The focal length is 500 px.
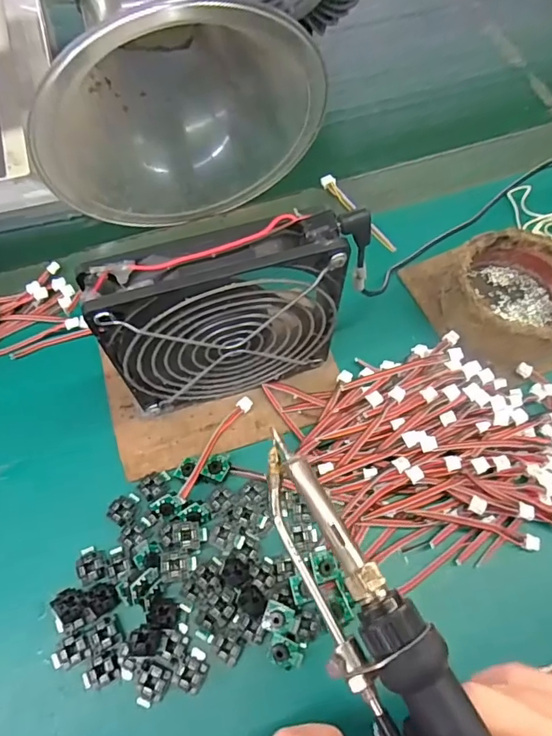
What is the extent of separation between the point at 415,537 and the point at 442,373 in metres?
0.10

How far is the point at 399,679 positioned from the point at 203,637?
139mm

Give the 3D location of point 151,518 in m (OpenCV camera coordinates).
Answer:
(-0.070, 0.085, 0.282)

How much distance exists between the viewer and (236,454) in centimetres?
29.6

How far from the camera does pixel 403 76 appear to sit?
47.0 cm

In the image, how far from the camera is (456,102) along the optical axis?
45.0 cm

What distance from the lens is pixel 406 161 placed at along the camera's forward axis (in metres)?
0.42

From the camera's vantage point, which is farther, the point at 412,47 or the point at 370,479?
the point at 412,47

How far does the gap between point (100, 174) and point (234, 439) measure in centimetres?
19.1

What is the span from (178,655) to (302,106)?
1.047ft

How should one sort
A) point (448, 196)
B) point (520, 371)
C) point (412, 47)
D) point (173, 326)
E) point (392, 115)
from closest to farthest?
point (173, 326) → point (520, 371) → point (448, 196) → point (392, 115) → point (412, 47)

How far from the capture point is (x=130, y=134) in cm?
32.4

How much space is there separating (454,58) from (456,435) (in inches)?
15.37

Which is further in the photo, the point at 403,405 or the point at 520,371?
the point at 520,371

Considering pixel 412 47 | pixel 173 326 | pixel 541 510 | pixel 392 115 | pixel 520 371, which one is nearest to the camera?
pixel 173 326

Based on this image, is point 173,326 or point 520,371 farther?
point 520,371

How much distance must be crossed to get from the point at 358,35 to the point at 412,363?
0.39 m

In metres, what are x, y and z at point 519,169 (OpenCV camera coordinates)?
(0.195, -0.159, 0.401)

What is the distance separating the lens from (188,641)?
0.842 feet

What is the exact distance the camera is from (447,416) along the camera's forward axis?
0.29 metres

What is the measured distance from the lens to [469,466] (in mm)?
280

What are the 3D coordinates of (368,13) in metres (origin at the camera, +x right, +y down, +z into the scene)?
(0.097, -0.372, 0.525)

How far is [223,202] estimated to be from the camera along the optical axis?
38.2 centimetres
